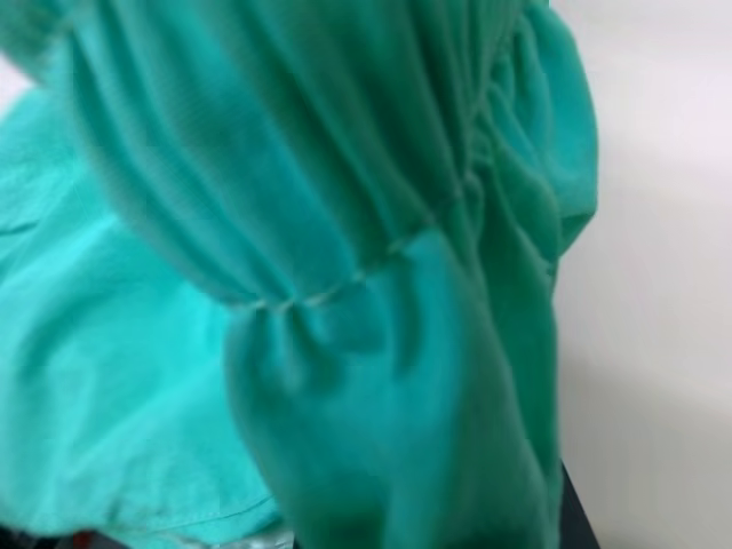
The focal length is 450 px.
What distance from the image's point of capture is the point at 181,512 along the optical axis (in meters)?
0.080

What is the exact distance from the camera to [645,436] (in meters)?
0.160

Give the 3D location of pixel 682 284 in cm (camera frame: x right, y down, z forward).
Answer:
(12.7, 0.4, 17.6)

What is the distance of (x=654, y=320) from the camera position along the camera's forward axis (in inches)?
6.78

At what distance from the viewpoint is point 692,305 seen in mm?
172

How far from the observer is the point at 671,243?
0.181 metres

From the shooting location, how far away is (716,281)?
0.573 ft

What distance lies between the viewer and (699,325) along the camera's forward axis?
170 mm

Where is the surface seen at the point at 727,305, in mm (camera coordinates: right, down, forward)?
(141, 12, 171)

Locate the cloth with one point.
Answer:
[378, 376]

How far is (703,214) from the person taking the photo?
18.3 cm
